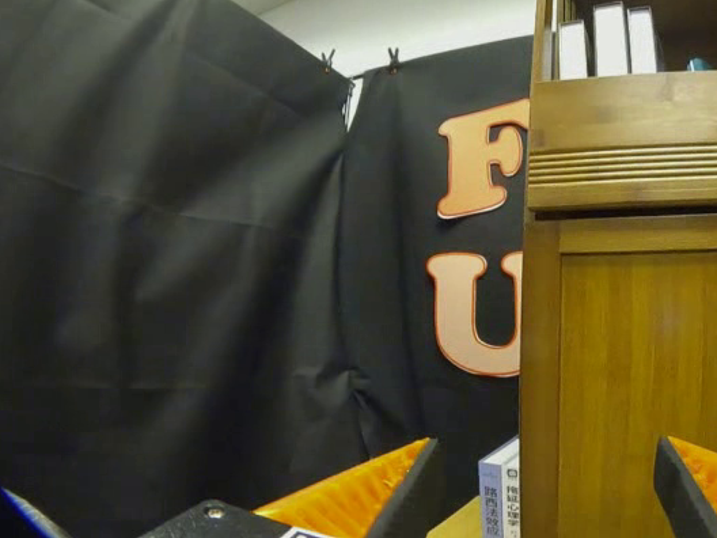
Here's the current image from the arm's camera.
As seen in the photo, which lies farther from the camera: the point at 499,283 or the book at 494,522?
point at 499,283
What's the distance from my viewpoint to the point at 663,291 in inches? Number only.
11.0
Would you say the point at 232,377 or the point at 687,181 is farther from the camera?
point at 232,377
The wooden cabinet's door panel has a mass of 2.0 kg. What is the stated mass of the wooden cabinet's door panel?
The stated mass of the door panel is 2.0 kg.
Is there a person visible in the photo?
No, nobody is visible.
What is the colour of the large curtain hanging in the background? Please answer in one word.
Black
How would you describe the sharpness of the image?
The image is somewhat soft, with limited fine detail.
